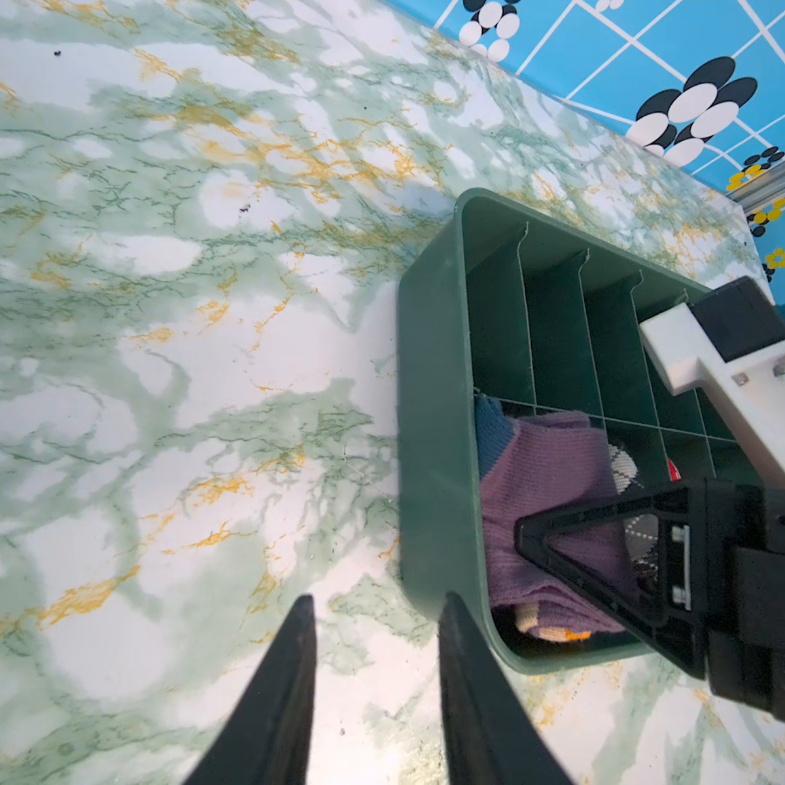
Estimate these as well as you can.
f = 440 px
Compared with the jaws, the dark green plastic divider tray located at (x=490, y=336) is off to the right.
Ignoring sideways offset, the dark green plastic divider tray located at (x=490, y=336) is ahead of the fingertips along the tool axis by 0.207 metres.
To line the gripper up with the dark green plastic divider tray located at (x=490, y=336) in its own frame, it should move 0.080 metres right and 0.029 metres down.
